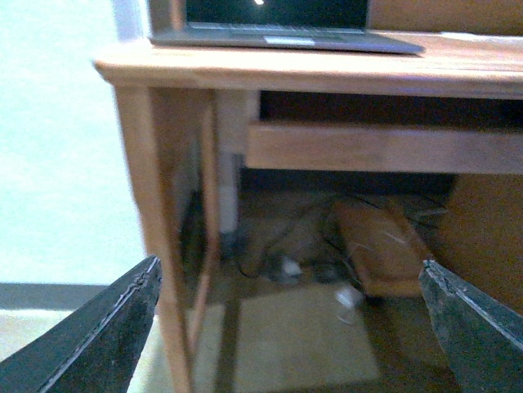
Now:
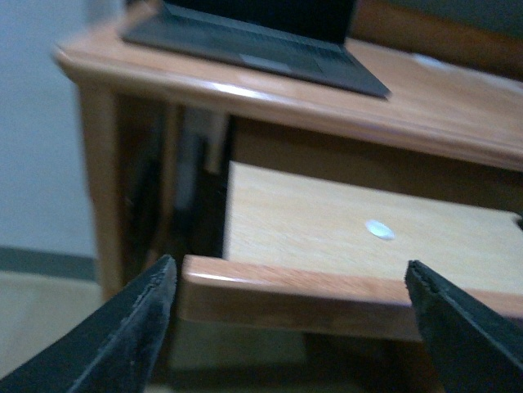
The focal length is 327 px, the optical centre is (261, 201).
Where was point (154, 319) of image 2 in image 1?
on the gripper
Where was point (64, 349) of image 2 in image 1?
on the gripper
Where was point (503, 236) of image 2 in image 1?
out of view
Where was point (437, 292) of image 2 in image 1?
on the gripper
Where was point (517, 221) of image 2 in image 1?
out of view
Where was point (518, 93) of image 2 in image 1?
out of view
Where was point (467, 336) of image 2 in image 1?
on the gripper
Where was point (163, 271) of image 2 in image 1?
on the gripper
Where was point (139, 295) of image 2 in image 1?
on the gripper
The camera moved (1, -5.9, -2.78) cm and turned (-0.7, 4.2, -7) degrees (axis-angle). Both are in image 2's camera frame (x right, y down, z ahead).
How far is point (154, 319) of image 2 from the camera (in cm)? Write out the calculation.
Same point in image 1: it moves with the camera, so can't triangulate
Estimated depth ≈ 8.3 cm
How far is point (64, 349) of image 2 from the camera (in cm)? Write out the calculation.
Same point in image 1: it moves with the camera, so can't triangulate
Estimated depth ≈ 6.2 cm
